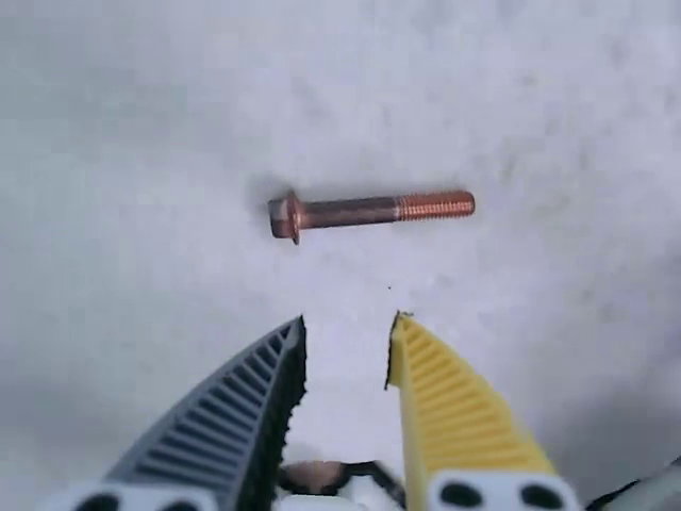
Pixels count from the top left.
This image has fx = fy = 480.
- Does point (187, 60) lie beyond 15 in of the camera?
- No
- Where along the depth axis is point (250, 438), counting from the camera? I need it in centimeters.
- I'd estimate 8.7 cm.
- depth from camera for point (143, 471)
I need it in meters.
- 0.080 m, roughly.
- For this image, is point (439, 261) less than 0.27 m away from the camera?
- Yes
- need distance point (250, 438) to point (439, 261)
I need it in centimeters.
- About 12.5 cm.
